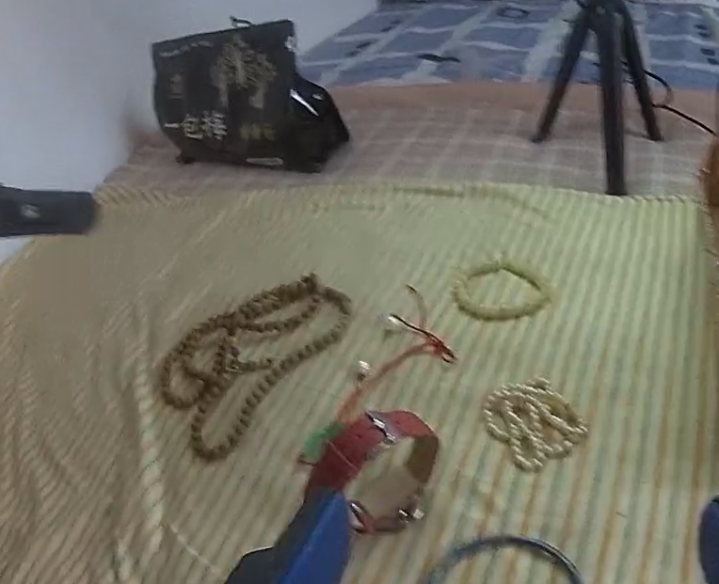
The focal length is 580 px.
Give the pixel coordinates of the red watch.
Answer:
(378, 464)

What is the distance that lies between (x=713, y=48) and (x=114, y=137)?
34.55 inches

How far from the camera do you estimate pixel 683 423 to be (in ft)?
0.815

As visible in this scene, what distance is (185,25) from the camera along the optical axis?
2.505 feet

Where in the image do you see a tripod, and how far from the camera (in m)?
(608,35), 0.385 m

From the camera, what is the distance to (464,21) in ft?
3.210

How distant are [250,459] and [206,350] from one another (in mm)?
102

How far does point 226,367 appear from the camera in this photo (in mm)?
364

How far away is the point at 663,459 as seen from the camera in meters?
0.238

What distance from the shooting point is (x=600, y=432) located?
259mm

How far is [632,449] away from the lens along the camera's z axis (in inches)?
9.71

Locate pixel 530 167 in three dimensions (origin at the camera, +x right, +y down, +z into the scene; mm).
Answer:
(143, -109, 474)

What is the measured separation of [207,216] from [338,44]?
0.643 metres

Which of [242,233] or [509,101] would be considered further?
[509,101]

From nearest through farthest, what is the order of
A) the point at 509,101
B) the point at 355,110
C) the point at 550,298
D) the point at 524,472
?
the point at 524,472 → the point at 550,298 → the point at 509,101 → the point at 355,110

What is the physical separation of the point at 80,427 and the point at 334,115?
0.367 m

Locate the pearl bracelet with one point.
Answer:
[535, 421]

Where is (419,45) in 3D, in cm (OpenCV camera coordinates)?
(7.8, -40.0, 88.1)

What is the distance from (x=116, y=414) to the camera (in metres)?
0.357

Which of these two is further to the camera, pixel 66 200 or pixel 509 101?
pixel 509 101
